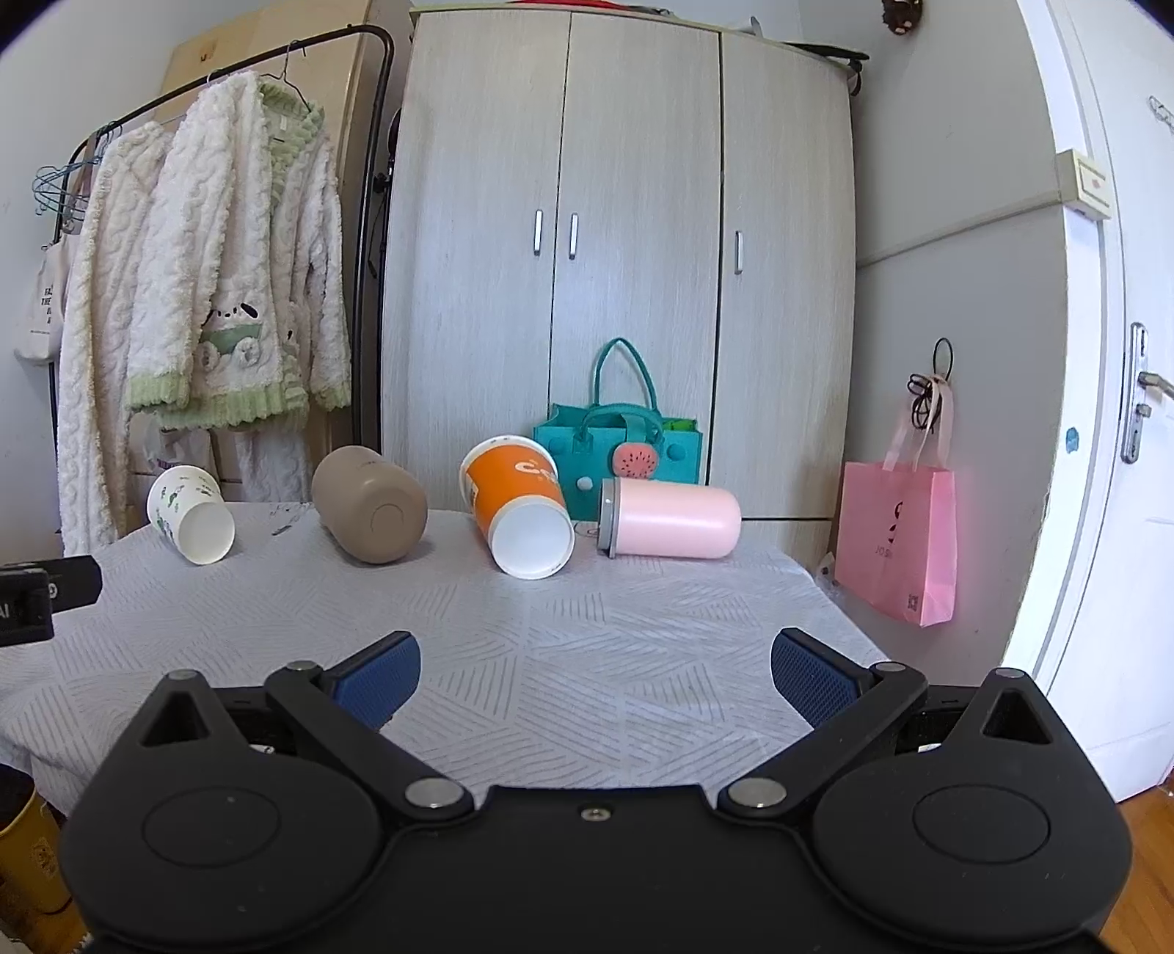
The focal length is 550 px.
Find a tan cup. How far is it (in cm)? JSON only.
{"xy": [373, 505], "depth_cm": 36.6}
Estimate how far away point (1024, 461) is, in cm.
62.3
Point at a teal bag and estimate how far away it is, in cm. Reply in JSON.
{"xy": [580, 439], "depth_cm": 92.8}
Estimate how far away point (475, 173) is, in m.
0.954
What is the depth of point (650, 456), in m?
0.926
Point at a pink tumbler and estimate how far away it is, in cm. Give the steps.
Position in the image: (646, 518)
Edges: (600, 517), (740, 518)
Size in pixels = sqrt((740 - 600)^2 + (518 - 517)^2) = 140 px
Real size: about 11.4 cm
Depth = focal length * real size / size in pixels = 550 * 11.4 / 140 = 44.8 cm
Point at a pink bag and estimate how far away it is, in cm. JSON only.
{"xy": [899, 528], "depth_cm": 87.3}
